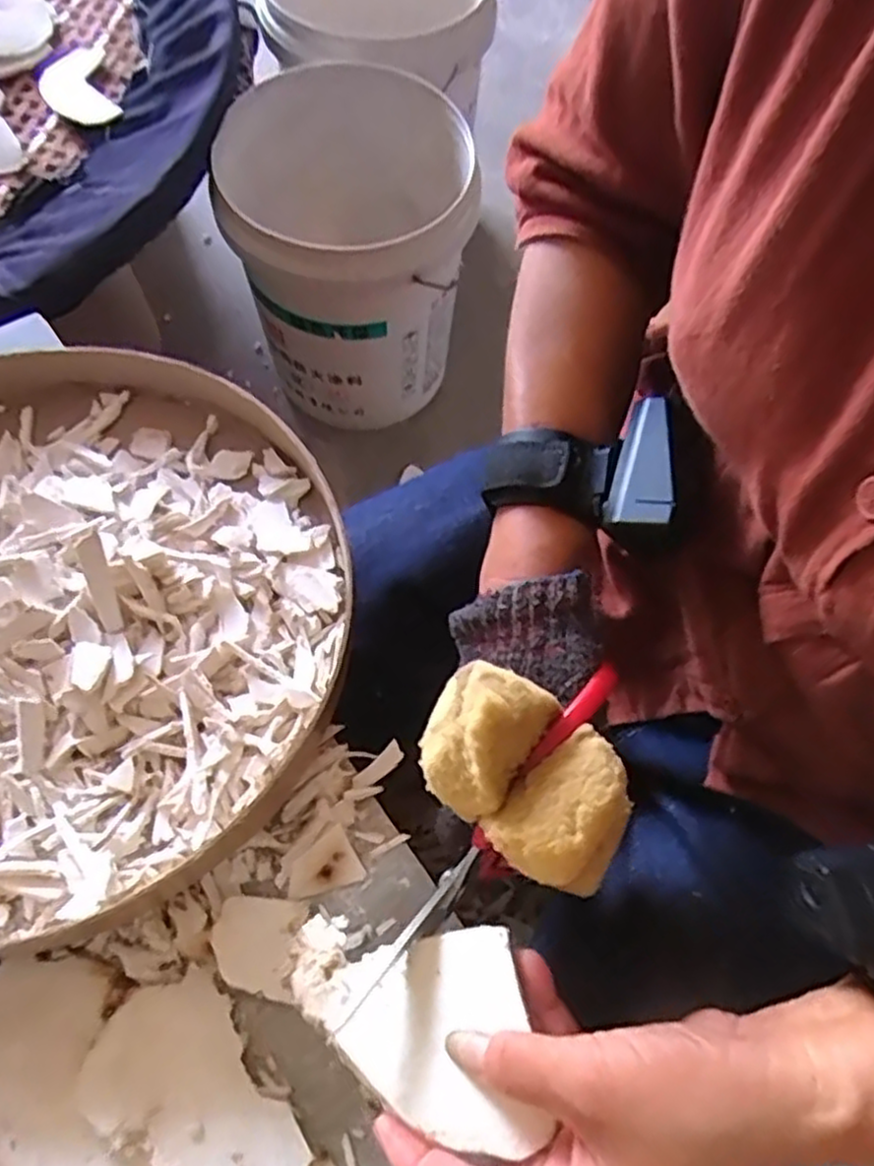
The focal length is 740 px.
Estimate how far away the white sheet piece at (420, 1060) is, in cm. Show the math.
Edge pixels: (456, 929), (515, 1162)
Real span ≈ 9.2 cm
Span in pixels = √((515 - 456)² + (1162 - 929)²) = 240 px
Distance from the camera = focal length × real span / span in pixels = 740 × 9.2 / 240 = 28.4 cm
